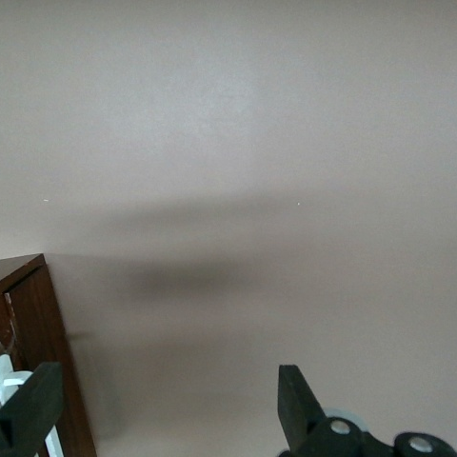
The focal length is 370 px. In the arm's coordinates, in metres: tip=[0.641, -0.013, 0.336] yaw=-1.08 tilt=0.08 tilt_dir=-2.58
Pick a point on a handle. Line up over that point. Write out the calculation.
Handle: at (3, 372)
Where the gripper would land: (182, 213)
Offset right in the image ≈ -0.175 m
Offset up in the image ≈ -0.126 m
Image right, in the arm's axes = (cos(yaw), sin(yaw)) = (cos(-1.08), sin(-1.08)) = (0.471, -0.882)
Image up, in the arm's axes = (-sin(yaw), cos(yaw)) = (0.882, 0.471)
Move = offset right × image right + offset up × image up = -0.175 × (0.471, -0.882) + (-0.126) × (0.882, 0.471) = (-0.194, 0.095) m
Goal = tip + move = (0.641, -0.013) + (-0.194, 0.095) = (0.447, 0.082) m
Length of the move = √((-0.194)² + 0.095²) = 0.216 m
Lined up already (within 0.02 m)? 0.216 ≥ 0.02, so no
